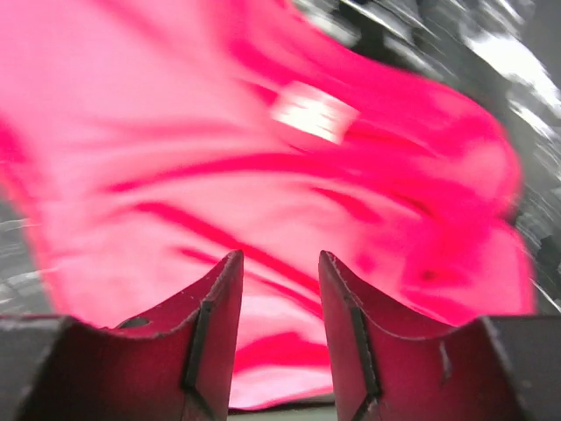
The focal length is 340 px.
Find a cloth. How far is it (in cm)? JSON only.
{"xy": [180, 133], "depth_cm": 24.5}
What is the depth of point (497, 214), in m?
0.228
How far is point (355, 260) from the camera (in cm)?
26.6
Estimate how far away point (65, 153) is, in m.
0.273
